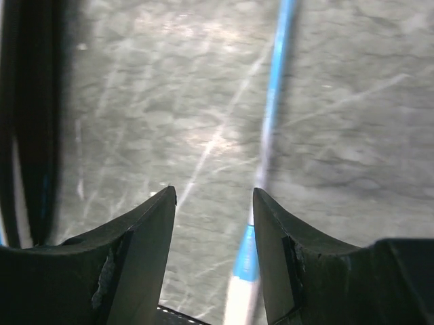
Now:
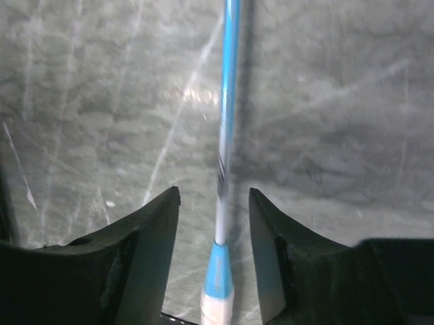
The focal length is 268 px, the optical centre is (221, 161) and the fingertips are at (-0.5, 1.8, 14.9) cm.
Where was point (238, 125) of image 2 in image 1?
[276, 122]
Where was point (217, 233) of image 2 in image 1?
[250, 219]
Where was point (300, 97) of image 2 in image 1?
[325, 100]
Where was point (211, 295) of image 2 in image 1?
[239, 277]
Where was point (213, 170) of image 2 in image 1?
[252, 161]
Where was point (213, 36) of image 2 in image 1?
[263, 54]
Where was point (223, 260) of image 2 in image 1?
[253, 244]
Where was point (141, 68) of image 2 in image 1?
[204, 76]
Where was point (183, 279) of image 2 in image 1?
[209, 273]
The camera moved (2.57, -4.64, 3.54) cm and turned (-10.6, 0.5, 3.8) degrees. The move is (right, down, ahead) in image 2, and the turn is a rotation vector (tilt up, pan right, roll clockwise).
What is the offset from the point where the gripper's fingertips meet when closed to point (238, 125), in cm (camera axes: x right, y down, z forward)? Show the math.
Match in image 1: (276, 122)
Lens distortion: small
Without the rotation = (276, 122) rotated by (10.6, -0.5, -3.8) degrees = (272, 66)
Shift in y = 66 - 125 = -59 px
Pixels from centre = 66 - 161 = -95 px
Depth = (focal length · move down - pixels from centre · move ahead) / shift = (268 · (-4.64) - (-95) · 3.54) / (-59) = (-1243.52 - (-336.3)) / (-59) = -907.22 / (-59) = 15.4 cm
Right of the camera = (x - centre x) · depth / focal length = (238 - 221) · 15.4 / 268 = 1.0 cm
Down from the camera = (y - centre y) · depth / focal length = (125 - 161) · 15.4 / 268 = -2.1 cm
From the fingertips = (right, down, depth) - fingertips = (1.0, -2.1, 15.4) - (-0.5, 1.8, 14.9) = (1.5, -3.9, 0.5) cm
Between the fingers? no
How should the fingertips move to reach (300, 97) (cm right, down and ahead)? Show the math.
Match in image 1: (325, 100)
Lens distortion: small
Without the rotation = (325, 100) rotated by (10.6, -0.5, -3.8) degrees = (323, 38)
Shift in y = 38 - 97 = -59 px
Pixels from centre = 38 - 161 = -123 px
Depth = (focal length · move down - pixels from centre · move ahead) / shift = (268 · (-4.64) - (-123) · 3.54) / (-59) = (-1243.52 - (-435.42)) / (-59) = -808.1 / (-59) = 13.7 cm
Right of the camera = (x - centre x) · depth / focal length = (300 - 221) · 13.7 / 268 = 4.0 cm
Down from the camera = (y - centre y) · depth / focal length = (97 - 161) · 13.7 / 268 = -3.3 cm
From the fingertips = (right, down, depth) - fingertips = (4.0, -3.3, 13.7) - (-0.5, 1.8, 14.9) = (4.5, -5.1, -1.2) cm
Between the fingers? no
